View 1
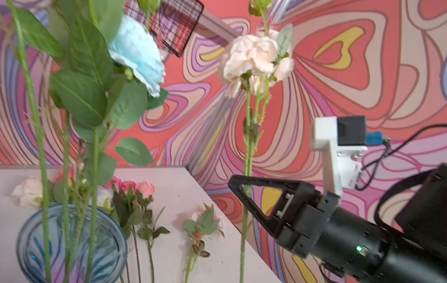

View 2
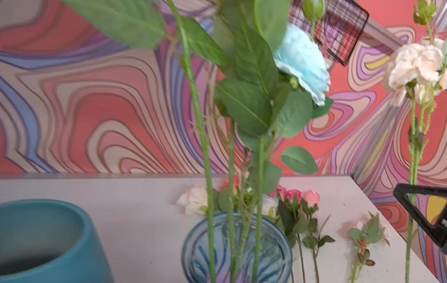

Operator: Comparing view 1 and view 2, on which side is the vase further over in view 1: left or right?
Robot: left
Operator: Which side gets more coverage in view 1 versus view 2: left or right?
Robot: right
